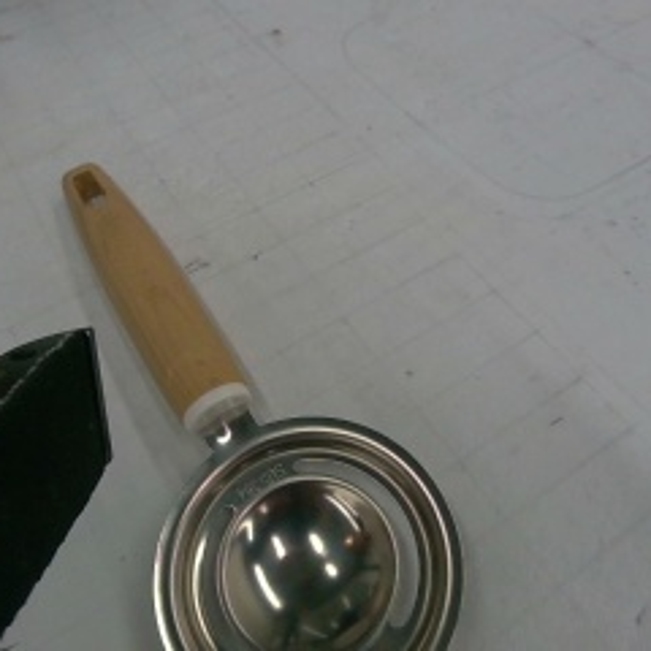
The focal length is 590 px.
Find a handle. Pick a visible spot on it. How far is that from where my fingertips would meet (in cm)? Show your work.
Where the fingertips would meet: pixel (366, 359), depth ≈ 11.2 cm
Handle: pixel (166, 318), depth ≈ 17.1 cm
Forward = object depth - fingertip depth = 17.1 - 11.2 = 5.9 cm
Right of the fingertips ≈ -5.3 cm
Down from the fingertips ≈ -0.8 cm
Total distance = √(forward² + right² + down²) = √(5.9² + (-5.3)² + (-0.8)²) = 8.0 cm
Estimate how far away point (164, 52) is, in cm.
28.0
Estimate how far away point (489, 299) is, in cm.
19.5
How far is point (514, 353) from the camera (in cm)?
18.3
